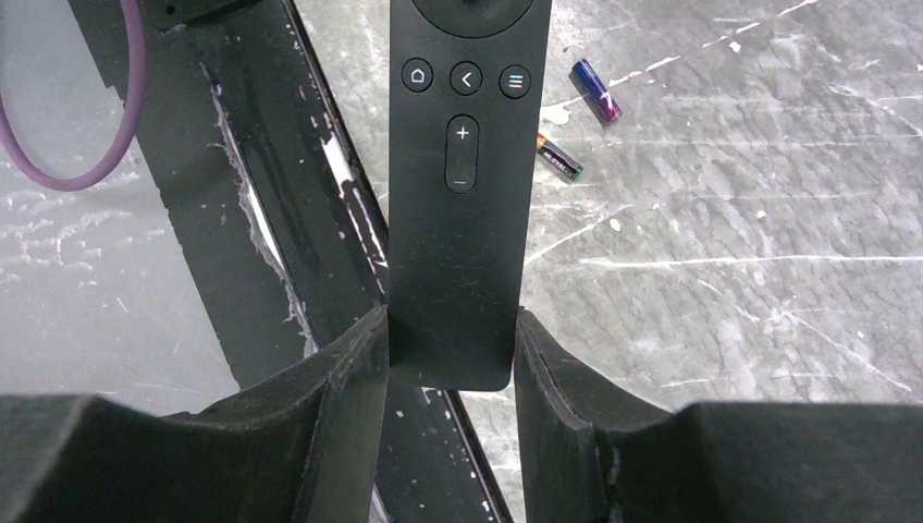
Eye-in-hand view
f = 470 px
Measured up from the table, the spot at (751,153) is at 0.000 metres.
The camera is 0.299 metres above the table.
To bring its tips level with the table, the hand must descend 0.149 metres.
